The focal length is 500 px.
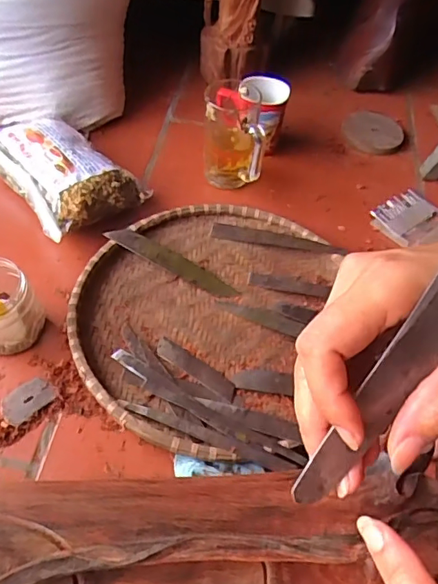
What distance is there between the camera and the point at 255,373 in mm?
534

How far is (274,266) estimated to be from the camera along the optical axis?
63.4cm

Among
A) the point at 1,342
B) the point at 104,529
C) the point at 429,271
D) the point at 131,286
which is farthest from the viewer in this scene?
the point at 131,286

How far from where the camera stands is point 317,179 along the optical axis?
752 millimetres

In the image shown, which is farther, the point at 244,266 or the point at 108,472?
the point at 244,266

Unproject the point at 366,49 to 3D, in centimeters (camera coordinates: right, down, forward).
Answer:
(26.1, -42.9, 89.4)

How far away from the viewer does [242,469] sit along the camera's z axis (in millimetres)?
466

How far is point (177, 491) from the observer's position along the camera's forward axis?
253 mm

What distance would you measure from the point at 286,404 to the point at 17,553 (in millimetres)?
345

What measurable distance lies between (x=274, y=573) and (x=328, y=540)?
2.9cm

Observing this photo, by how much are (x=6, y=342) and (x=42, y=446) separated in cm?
12.1

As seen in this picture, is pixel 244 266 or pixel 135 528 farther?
pixel 244 266

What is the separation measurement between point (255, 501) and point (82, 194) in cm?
47.4

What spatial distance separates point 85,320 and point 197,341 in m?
0.127

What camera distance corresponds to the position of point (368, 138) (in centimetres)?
80.6

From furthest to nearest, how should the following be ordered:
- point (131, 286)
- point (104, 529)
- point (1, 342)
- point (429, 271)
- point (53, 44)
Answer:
point (53, 44) > point (131, 286) > point (1, 342) > point (104, 529) > point (429, 271)

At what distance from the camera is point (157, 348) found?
54.7 centimetres

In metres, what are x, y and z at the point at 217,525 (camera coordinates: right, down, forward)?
(-0.001, 0.111, 0.232)

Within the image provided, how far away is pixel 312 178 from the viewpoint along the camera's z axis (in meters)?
0.755

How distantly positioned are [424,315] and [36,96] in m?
0.715

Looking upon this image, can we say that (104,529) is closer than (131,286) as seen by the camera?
Yes

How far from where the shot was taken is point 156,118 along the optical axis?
0.836m

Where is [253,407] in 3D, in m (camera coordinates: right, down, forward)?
(0.036, 0.121, 0.516)
